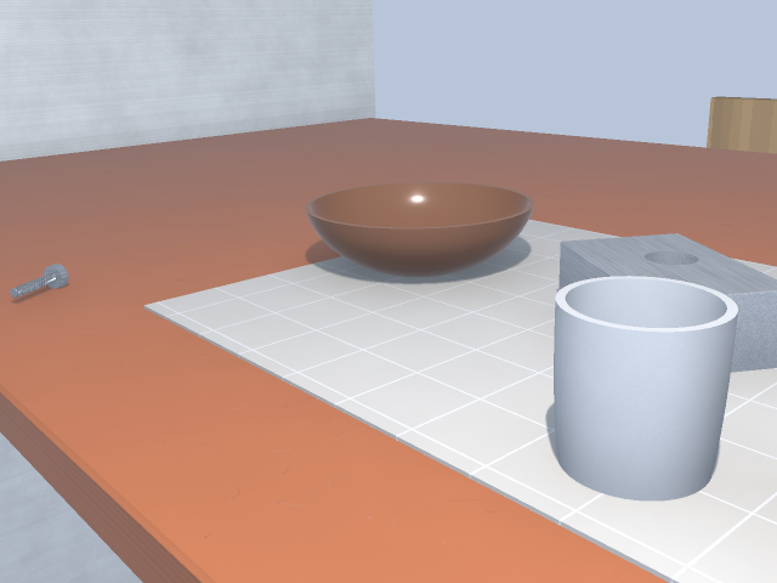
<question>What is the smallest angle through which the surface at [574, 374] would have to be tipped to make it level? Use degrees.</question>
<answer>89</answer>
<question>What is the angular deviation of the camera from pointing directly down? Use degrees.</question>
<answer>72</answer>
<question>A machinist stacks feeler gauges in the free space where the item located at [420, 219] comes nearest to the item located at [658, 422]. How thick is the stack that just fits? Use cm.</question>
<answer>16</answer>
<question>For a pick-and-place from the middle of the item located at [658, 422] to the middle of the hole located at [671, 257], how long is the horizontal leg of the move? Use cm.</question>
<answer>14</answer>
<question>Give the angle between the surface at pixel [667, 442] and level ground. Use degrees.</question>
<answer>87</answer>
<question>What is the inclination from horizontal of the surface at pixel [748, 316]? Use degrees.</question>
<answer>90</answer>
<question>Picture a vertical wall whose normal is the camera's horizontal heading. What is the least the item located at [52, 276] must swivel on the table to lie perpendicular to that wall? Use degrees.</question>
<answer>20</answer>
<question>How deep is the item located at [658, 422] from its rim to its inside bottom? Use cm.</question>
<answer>5</answer>
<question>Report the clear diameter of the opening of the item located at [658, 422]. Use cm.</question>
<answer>5</answer>
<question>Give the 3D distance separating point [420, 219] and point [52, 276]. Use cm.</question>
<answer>24</answer>
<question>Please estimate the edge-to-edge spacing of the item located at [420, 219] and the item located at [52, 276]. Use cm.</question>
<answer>15</answer>
